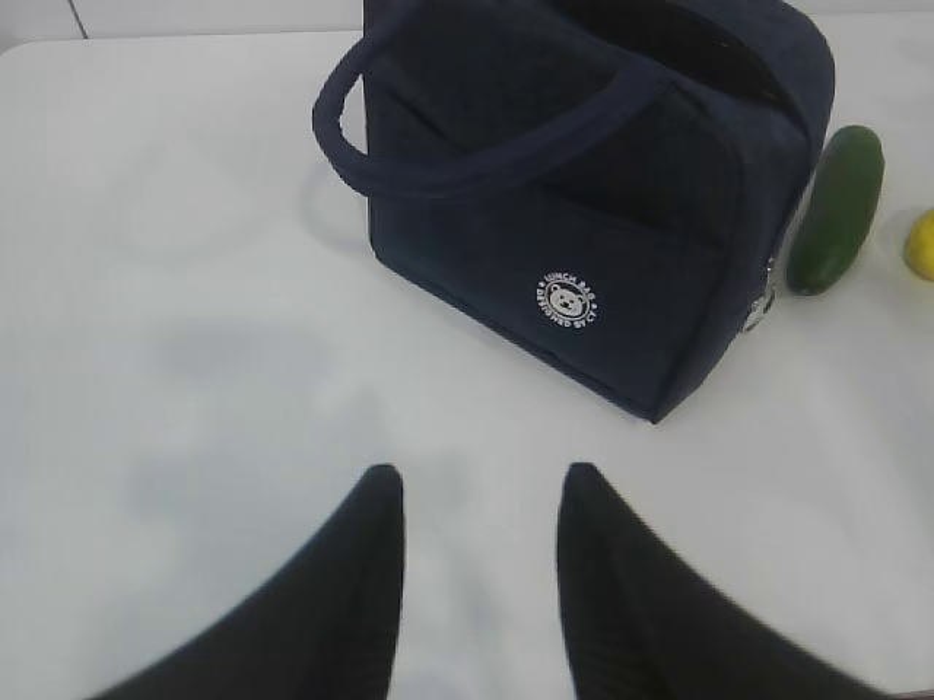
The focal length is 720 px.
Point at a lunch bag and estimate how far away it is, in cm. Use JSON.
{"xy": [599, 191], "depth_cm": 30.7}
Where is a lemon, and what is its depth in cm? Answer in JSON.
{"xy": [920, 242], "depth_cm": 44.5}
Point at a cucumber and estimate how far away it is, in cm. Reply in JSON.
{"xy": [835, 204], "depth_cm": 43.7}
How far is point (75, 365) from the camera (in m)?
0.414
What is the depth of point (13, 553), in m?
0.348
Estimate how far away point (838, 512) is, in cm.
36.1
